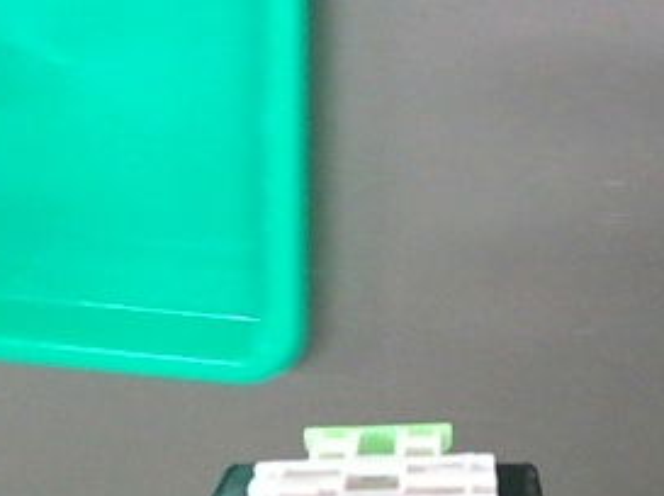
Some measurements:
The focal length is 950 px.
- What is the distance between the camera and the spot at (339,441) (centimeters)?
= 15.0
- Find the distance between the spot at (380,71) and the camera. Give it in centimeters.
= 46.0
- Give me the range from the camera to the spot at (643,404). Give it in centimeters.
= 50.9
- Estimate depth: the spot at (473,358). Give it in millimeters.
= 517
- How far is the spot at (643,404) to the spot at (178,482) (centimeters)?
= 28.0
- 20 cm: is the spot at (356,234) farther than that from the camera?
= Yes.
